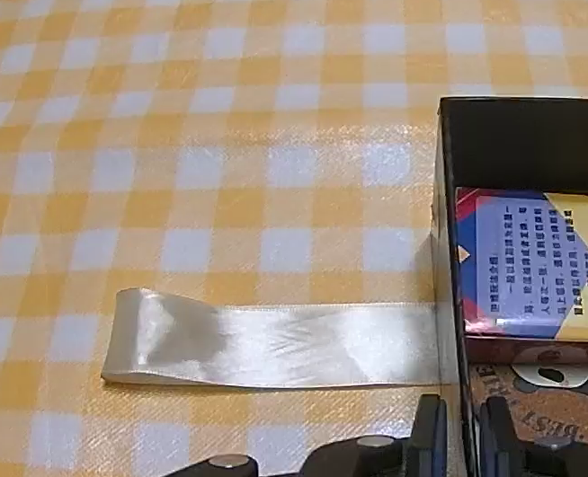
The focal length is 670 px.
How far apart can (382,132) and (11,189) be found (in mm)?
168

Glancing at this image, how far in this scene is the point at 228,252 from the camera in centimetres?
25.6

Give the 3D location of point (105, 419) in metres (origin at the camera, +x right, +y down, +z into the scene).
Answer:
(-0.068, 0.061, 0.222)

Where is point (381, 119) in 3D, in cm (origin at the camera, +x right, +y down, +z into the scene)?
(3.7, -5.1, 28.5)

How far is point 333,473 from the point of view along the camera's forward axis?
0.298 feet

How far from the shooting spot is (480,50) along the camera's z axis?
30.2 cm

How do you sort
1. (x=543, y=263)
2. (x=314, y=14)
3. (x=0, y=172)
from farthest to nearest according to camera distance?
1. (x=314, y=14)
2. (x=0, y=172)
3. (x=543, y=263)

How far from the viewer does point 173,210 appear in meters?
0.270

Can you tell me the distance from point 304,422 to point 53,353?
9.8 cm

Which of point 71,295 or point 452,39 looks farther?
point 452,39

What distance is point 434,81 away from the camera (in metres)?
0.295

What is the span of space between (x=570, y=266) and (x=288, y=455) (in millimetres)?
111

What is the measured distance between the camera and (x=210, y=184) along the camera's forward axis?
0.275 metres

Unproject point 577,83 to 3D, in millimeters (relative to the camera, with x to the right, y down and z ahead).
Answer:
(129, -73, 287)

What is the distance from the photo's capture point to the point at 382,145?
0.907 feet

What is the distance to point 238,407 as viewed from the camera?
22.1 centimetres

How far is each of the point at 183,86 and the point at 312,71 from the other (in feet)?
0.198

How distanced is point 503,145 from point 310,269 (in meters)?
0.083

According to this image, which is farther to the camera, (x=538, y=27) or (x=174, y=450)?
(x=538, y=27)

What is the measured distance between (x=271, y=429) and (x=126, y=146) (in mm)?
143

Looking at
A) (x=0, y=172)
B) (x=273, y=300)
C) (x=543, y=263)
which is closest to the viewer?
(x=543, y=263)

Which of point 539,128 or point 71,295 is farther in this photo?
point 71,295

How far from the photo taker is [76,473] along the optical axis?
21.1 centimetres
